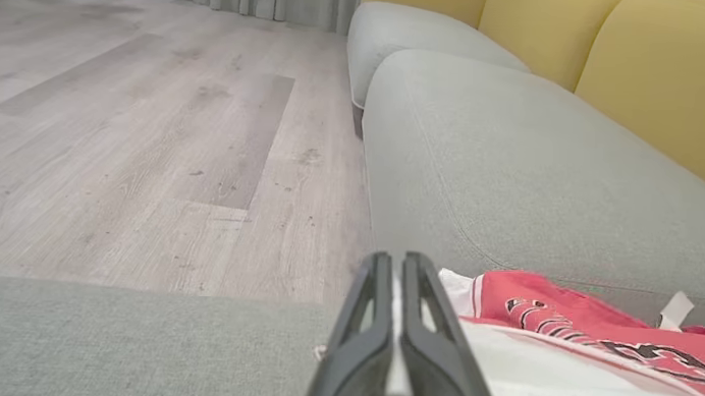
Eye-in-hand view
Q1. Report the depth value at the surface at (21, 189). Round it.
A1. I'd estimate 106 cm.

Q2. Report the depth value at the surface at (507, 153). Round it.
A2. I'd estimate 71 cm.

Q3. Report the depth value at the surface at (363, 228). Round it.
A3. I'd estimate 116 cm.

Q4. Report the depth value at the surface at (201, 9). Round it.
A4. I'd estimate 317 cm.

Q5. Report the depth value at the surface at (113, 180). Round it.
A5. I'd estimate 115 cm.

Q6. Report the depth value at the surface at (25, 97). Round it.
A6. I'd estimate 148 cm.

